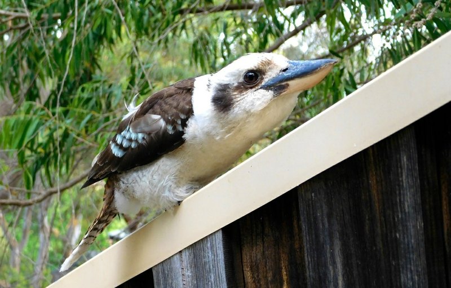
I want to know how far point (292, 75) is from the camera.
[A] 90.5 centimetres [B] 54.2 centimetres [C] 151.0 centimetres
Answer: A
I want the one farther from the camera, point (136, 128) or point (336, 88).
[A] point (336, 88) [B] point (136, 128)
Answer: A
Find the difference in distance from the camera, the kookaburra at (194, 134) versus point (389, 104).
[A] 12.6 centimetres [B] 26.0 centimetres
Answer: B
